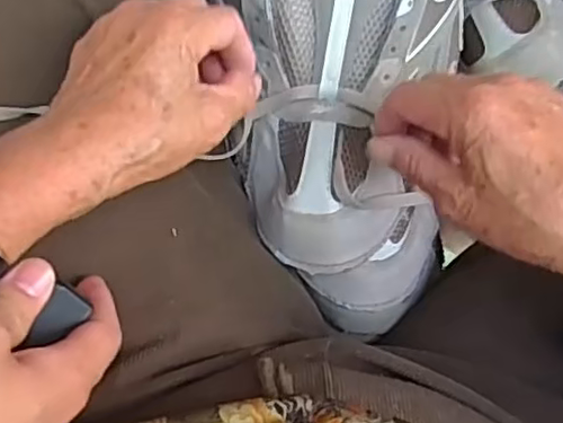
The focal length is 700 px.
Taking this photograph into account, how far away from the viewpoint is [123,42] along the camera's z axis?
0.308 meters

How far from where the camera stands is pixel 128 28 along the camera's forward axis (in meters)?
0.310

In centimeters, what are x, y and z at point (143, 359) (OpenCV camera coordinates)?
(-7.2, 7.7, 36.0)

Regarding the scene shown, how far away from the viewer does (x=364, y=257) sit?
402mm

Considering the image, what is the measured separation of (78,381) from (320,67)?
0.717ft

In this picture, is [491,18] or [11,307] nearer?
[11,307]

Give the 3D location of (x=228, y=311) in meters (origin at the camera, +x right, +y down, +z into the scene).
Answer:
(-0.029, 0.055, 0.380)

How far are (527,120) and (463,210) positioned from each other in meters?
0.047

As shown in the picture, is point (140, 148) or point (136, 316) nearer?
point (140, 148)

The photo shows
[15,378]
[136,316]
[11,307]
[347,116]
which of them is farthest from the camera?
[347,116]

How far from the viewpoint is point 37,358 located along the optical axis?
0.261 m

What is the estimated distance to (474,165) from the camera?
0.307 metres

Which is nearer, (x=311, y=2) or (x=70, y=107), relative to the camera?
(x=70, y=107)

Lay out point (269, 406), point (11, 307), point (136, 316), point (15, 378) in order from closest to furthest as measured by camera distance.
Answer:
point (15, 378) → point (11, 307) → point (269, 406) → point (136, 316)

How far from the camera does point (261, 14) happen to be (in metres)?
0.393

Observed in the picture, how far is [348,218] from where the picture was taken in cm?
39.2

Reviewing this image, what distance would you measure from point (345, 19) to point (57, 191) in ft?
0.624

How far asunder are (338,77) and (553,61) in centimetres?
15.0

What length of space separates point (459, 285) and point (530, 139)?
0.151 metres

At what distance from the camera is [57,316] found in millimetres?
303

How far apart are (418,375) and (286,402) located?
96 mm

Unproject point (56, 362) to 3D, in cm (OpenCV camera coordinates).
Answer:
(-8.6, 5.8, 26.6)

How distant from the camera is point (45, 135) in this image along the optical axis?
29.1cm
